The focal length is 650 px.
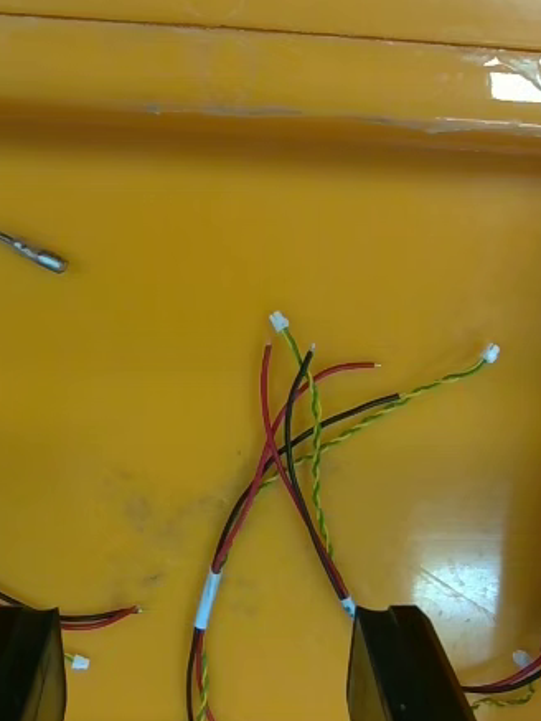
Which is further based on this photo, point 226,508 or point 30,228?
point 226,508

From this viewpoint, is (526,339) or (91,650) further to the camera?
(91,650)

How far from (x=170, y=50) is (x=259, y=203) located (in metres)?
0.078

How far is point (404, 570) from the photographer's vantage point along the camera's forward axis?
0.816 ft

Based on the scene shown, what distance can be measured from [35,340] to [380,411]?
11.7 centimetres

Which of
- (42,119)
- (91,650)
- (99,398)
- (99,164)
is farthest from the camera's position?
(91,650)

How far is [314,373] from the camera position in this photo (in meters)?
0.219

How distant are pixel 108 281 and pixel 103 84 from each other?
0.277ft

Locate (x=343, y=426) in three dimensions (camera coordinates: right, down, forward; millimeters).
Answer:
(24, 22, 226)

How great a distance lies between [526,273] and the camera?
216mm

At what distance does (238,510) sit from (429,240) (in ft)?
0.366

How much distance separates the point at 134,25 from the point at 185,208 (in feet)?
0.255

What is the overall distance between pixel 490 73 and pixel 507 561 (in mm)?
183

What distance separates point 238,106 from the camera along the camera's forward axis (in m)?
0.129

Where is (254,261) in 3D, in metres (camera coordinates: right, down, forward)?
(-0.005, -0.031, 0.204)

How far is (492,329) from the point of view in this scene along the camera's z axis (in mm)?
221

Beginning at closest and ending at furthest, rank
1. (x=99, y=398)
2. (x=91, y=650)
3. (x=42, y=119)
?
(x=42, y=119)
(x=99, y=398)
(x=91, y=650)

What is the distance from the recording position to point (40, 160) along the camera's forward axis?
18.6cm

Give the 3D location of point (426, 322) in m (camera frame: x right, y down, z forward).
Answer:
(0.050, -0.013, 0.218)

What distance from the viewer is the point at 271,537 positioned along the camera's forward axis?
0.238 m

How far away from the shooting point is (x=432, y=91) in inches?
5.17

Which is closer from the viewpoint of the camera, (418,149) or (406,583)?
(418,149)

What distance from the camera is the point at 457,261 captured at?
0.212 meters
